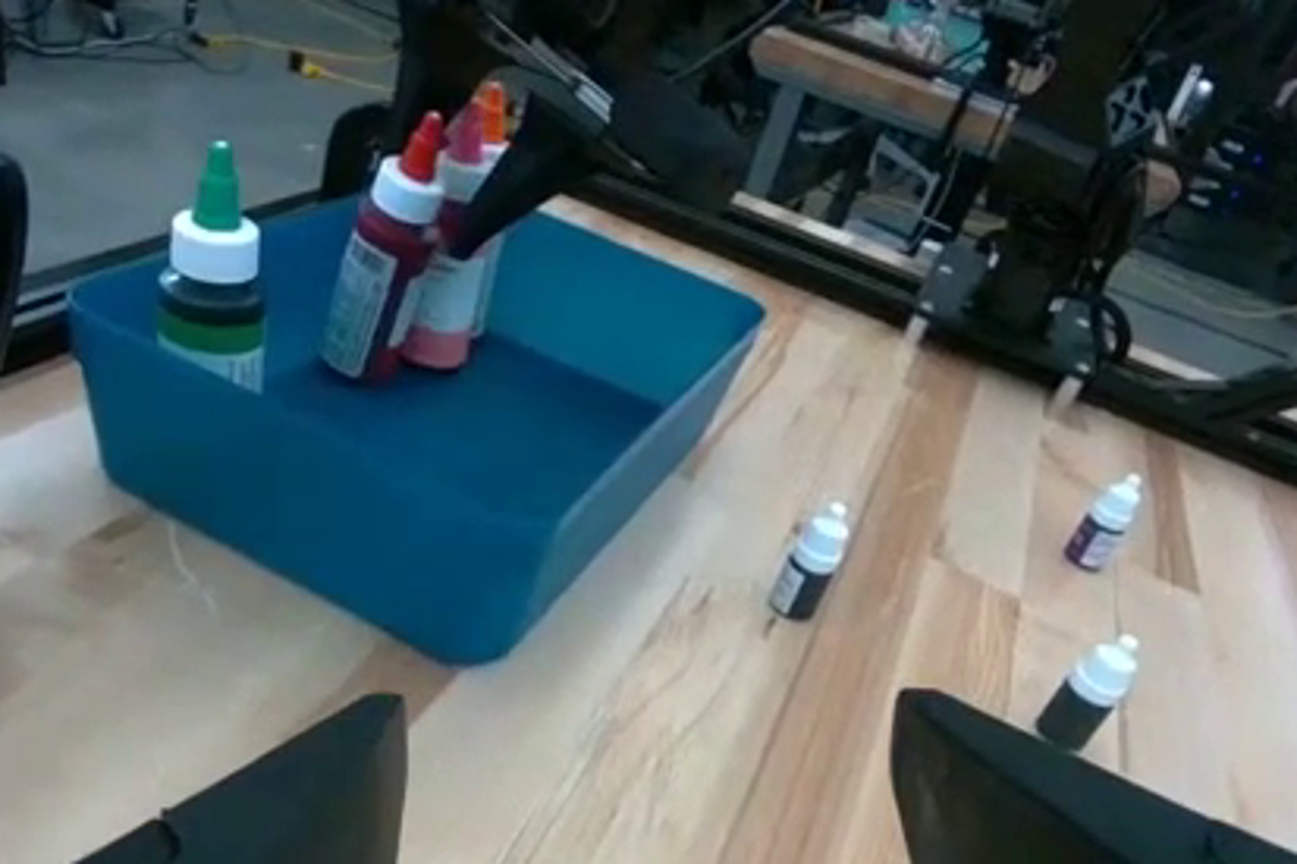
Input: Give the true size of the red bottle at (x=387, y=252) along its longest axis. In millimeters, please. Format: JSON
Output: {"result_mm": 117}
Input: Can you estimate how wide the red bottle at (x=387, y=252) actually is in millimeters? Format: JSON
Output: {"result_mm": 32}
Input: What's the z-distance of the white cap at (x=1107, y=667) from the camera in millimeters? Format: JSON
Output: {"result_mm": 363}
